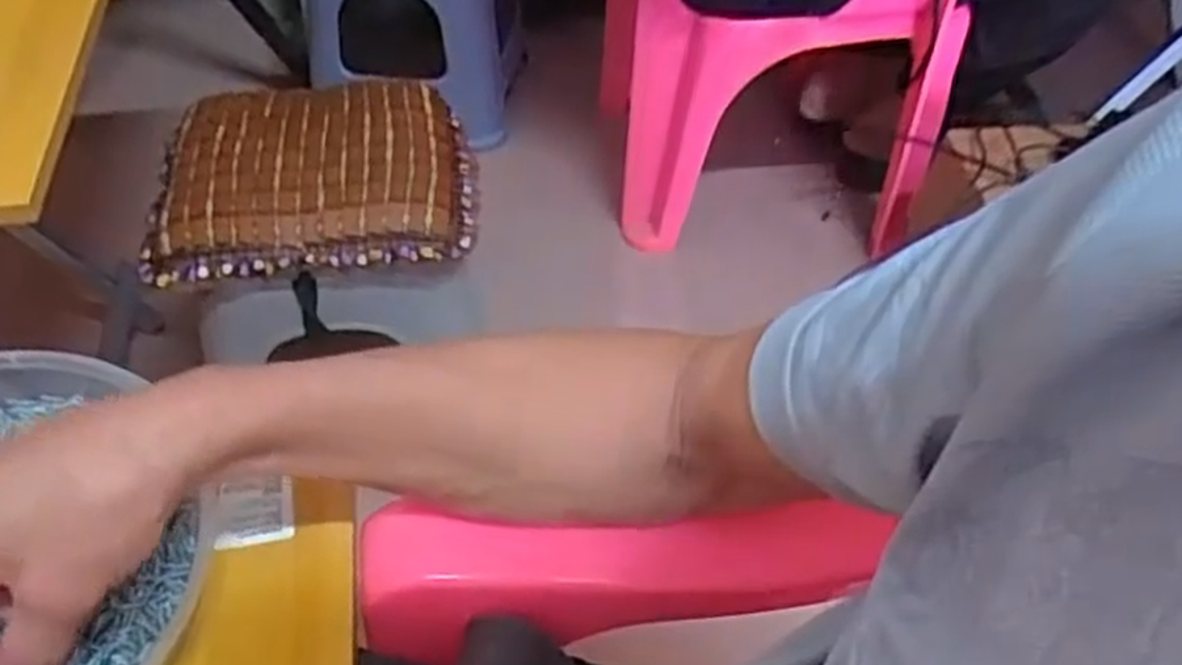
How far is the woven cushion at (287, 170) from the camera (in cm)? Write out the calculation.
Opposite edges: (151, 206), (477, 175)
True size ≈ 30.8 cm
Apparent size = √((477 - 151)² + (206 - 175)²) = 327 px
Focal length ≈ 970 px
Depth = focal length · true size / apparent size = 970 · 30.8 / 327 = 91.4 cm
